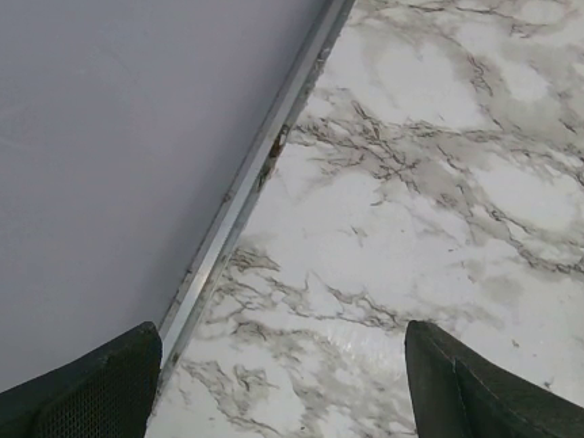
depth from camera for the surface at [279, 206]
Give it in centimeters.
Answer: The camera is 42.7 cm from the surface at [279, 206].
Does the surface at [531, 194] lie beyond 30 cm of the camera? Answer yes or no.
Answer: yes
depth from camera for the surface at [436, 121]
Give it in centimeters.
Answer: I'd say 43.2 cm.
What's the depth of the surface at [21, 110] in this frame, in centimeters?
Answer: 23.7 cm.
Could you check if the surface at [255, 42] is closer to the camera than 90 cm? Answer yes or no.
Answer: yes
